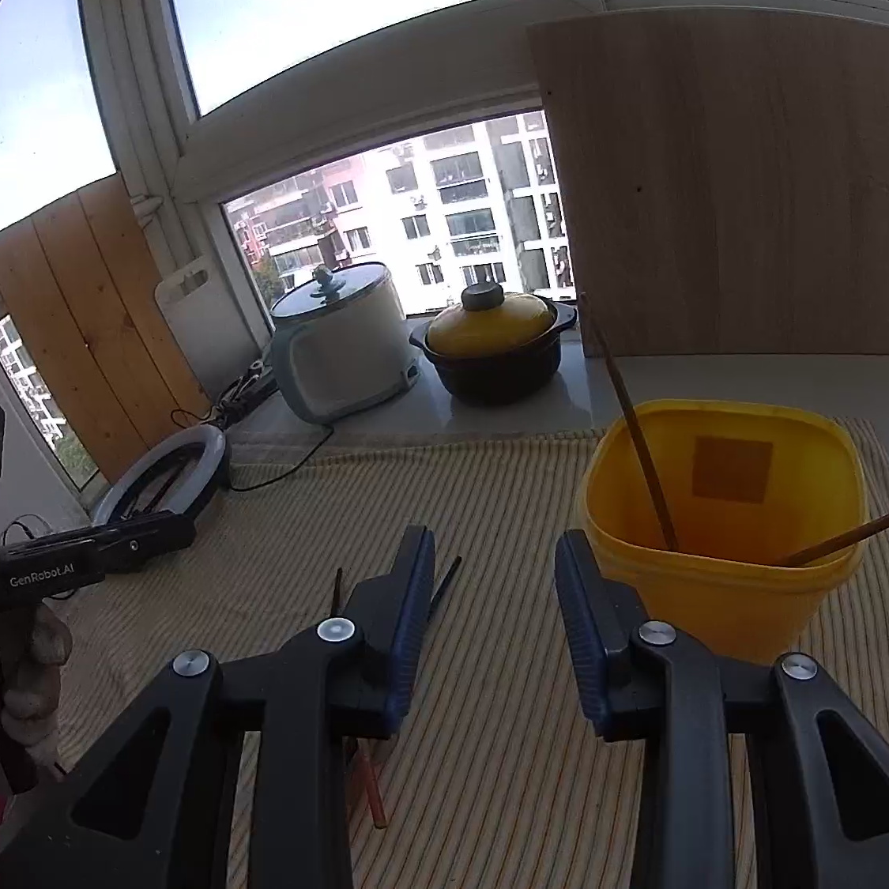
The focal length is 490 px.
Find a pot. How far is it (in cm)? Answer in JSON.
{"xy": [521, 363], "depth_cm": 52.1}
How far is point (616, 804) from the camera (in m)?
0.204
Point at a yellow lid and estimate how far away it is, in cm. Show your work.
Position in the image: (491, 320)
Endpoints: (427, 333), (545, 304)
Apparent size = sqrt((545 - 427)**2 + (333 - 304)**2) = 122 px
Actual size ~ 14.1 cm
Distance from the camera = focal length * actual size / apparent size = 490 * 14.1 / 122 = 56.6 cm
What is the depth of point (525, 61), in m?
0.445
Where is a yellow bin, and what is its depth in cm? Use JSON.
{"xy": [759, 484], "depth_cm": 26.8}
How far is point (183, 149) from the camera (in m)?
0.612
